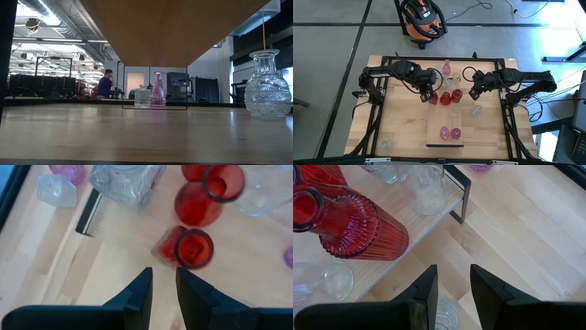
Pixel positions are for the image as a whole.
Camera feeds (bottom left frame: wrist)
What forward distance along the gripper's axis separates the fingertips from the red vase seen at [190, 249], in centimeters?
Around 3.5 centimeters
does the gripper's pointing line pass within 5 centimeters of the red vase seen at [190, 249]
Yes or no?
Yes
